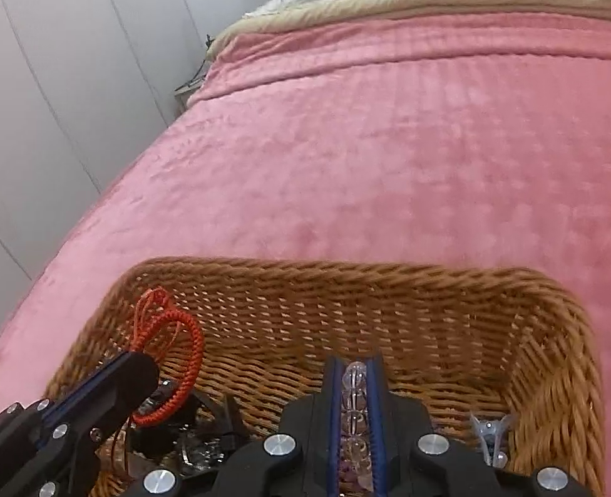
<question>Estimate depth: the surface at column 541, row 460.</question>
<answer>0.114m</answer>
<question>Please report the distance between the lens and the surface at column 399, row 449.</question>
<answer>0.076m</answer>
<question>Looking at this photo, is the surface at column 228, row 264 or the surface at column 452, row 455 farther from where the picture was taken?</question>
<answer>the surface at column 228, row 264</answer>
